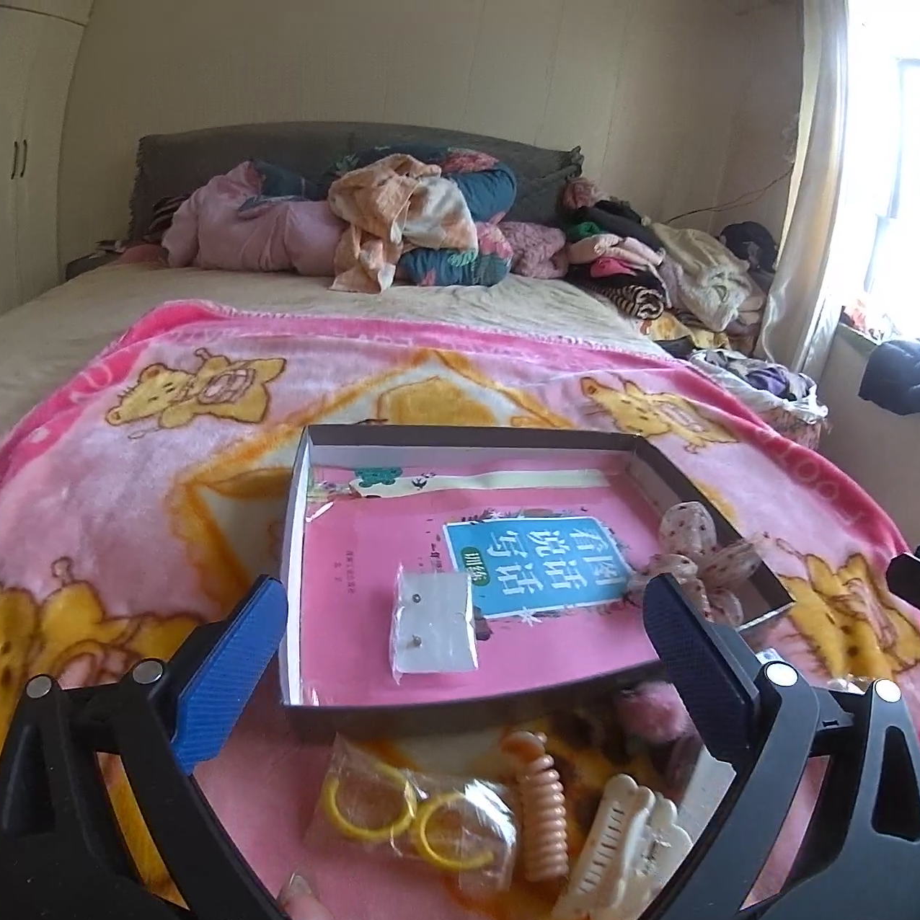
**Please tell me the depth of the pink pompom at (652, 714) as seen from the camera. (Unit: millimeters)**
Approx. 167 mm

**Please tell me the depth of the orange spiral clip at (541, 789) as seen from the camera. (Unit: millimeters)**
Approx. 145 mm

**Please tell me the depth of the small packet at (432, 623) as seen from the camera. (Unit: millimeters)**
Approx. 219 mm

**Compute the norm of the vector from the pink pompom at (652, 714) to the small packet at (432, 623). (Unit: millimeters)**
Approx. 120 mm

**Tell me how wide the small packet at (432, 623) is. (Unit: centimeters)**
Approx. 4.3 cm

